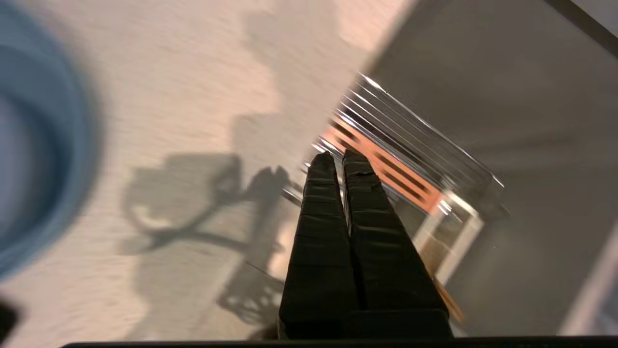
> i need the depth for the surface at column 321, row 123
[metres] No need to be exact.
0.28 m or so.
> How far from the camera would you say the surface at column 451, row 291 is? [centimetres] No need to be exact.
It's roughly 53 cm from the lens.
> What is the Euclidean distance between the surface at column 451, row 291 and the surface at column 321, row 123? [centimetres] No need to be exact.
Around 42 cm.
